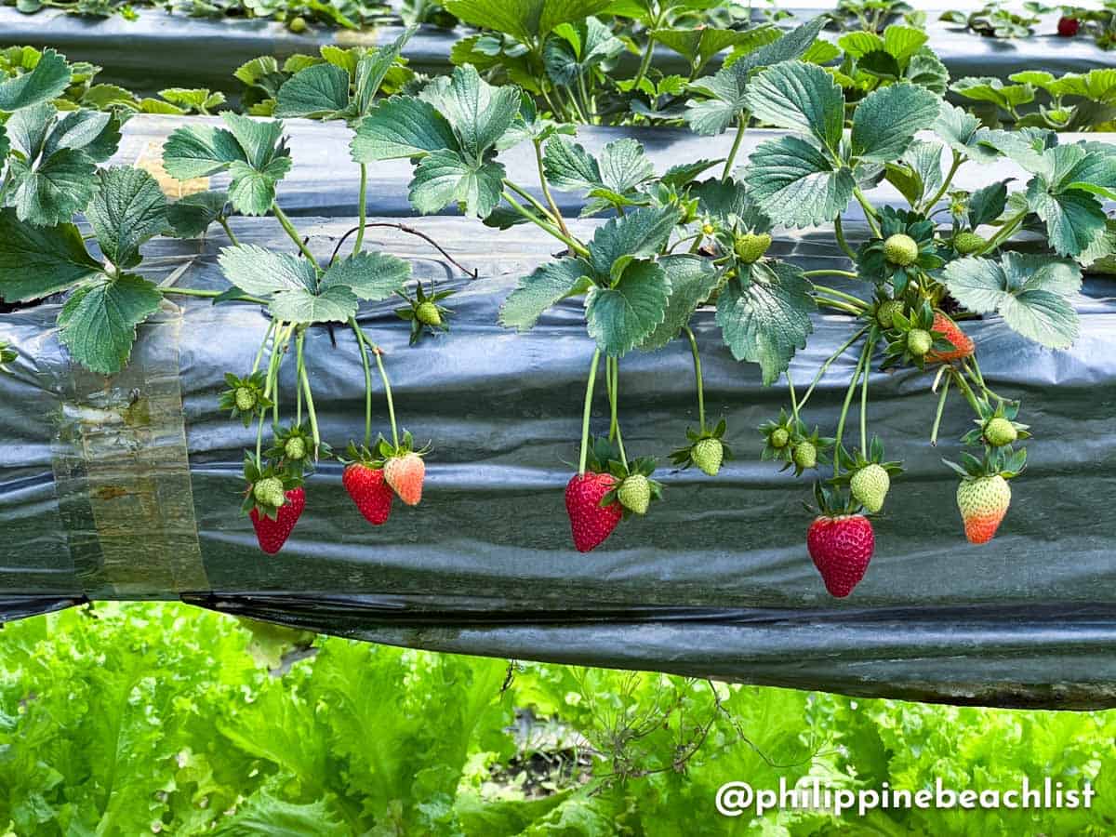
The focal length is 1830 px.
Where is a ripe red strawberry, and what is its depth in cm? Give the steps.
Location: (841, 551)
Edges: (841, 514), (842, 597)
Size in the image = sqrt((842 - 841)^2 + (597 - 514)^2) = 83 px
Actual size: about 3.9 cm
Depth = focal length * actual size / size in the image = 1830 * 3.9 / 83 = 86.0 cm
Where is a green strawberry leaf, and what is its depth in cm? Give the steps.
Location: (1020, 294)
Edges: (945, 268), (1076, 312)
Size in the image = sqrt((1076 - 945)^2 + (312 - 268)^2) = 138 px
Actual size: about 6.5 cm
Depth = focal length * actual size / size in the image = 1830 * 6.5 / 138 = 86.2 cm
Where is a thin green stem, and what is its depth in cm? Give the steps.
Location: (849, 402)
Edges: (833, 475), (866, 340)
Size in the image = sqrt((866 - 833)^2 + (475 - 340)^2) = 139 px
Actual size: about 6.8 cm
Depth = focal length * actual size / size in the image = 1830 * 6.8 / 139 = 89.5 cm
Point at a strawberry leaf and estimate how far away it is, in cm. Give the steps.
Location: (766, 316)
Edges: (763, 381), (774, 261)
Size in the image = sqrt((774 - 763)^2 + (381 - 261)^2) = 121 px
Actual size: about 5.7 cm
Depth = focal length * actual size / size in the image = 1830 * 5.7 / 121 = 86.2 cm
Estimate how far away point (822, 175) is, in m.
0.865
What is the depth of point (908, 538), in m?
0.940
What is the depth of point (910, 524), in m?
0.935
